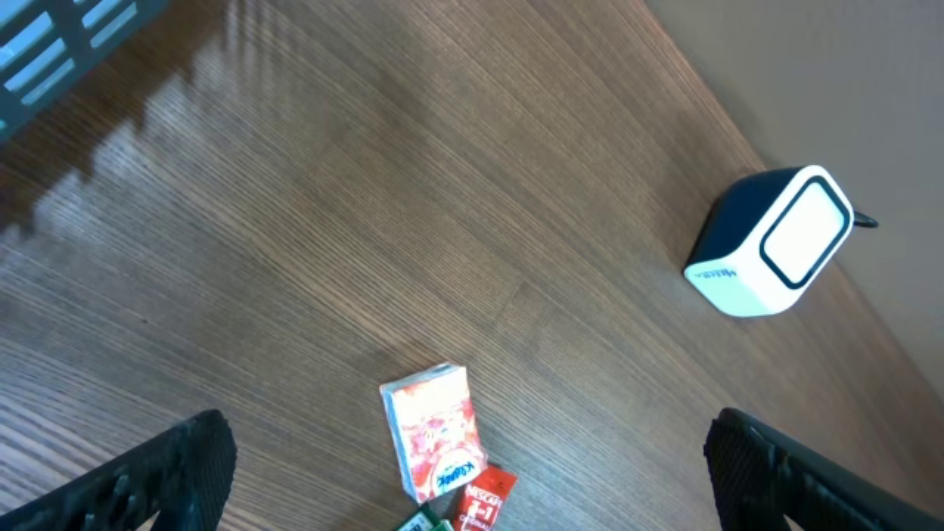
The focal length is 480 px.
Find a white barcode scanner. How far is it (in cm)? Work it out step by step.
Position in the image: (782, 219)
Edges: (726, 192), (810, 281)
Apparent size = sqrt((810 - 726)^2 + (281 - 192)^2) = 122 px
Actual size: about 10.5 cm
Depth = focal length * actual size / apparent size = 480 * 10.5 / 122 = 41.3 cm
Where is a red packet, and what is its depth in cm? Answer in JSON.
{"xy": [487, 493], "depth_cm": 33.5}
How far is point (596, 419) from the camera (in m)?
0.390
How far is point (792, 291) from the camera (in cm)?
41.4
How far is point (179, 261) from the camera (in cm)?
26.1
